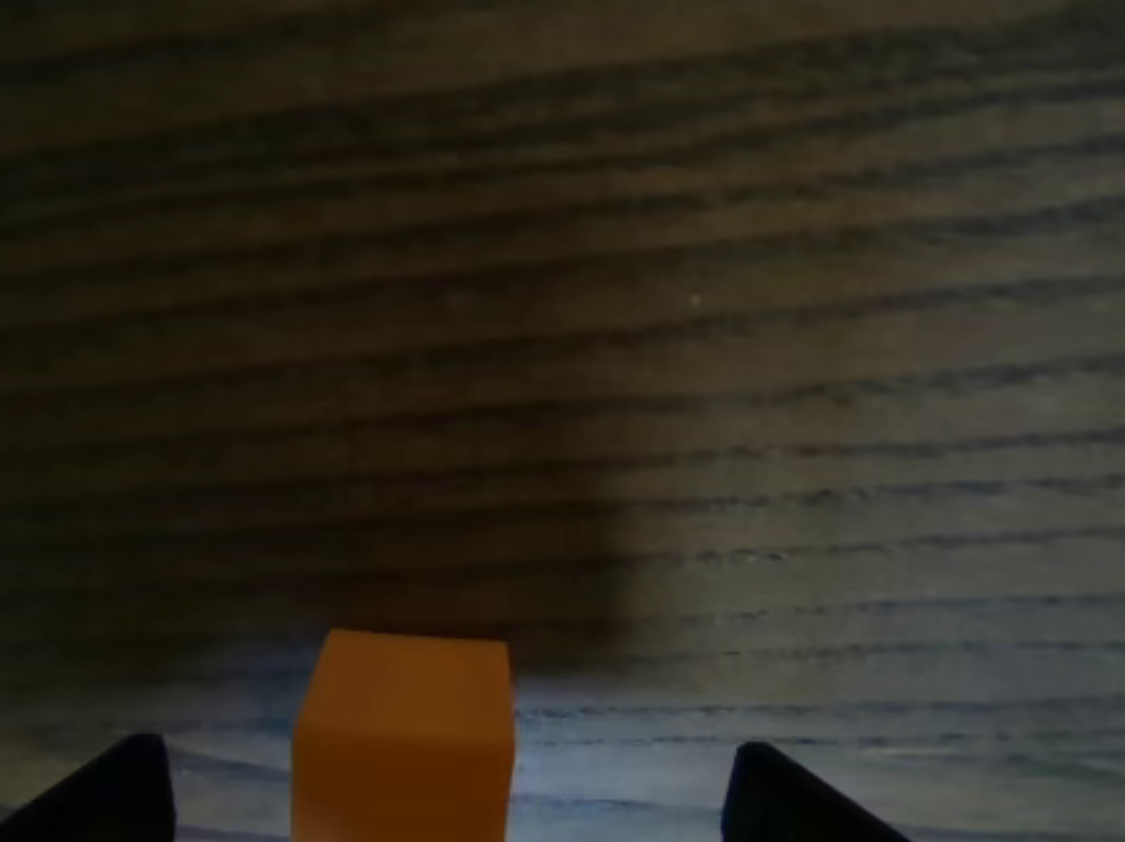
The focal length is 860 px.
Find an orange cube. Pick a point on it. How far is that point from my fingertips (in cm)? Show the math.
Where the fingertips would meet: at (440, 794), depth ≈ 9.6 cm
Orange cube: at (408, 716), depth ≈ 9.9 cm
Ahead = object depth − fingertip depth = 9.9 − 9.6 = 0.3 cm
Right of the fingertips ≈ -0.4 cm
Down from the fingertips ≈ -0.8 cm
Total distance = √(ahead² + right² + down²) = √(0.3² + (-0.4)² + (-0.8)²) = 0.9 cm
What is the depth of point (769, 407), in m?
0.11
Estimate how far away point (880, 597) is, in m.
0.12
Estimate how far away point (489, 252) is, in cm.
10.7
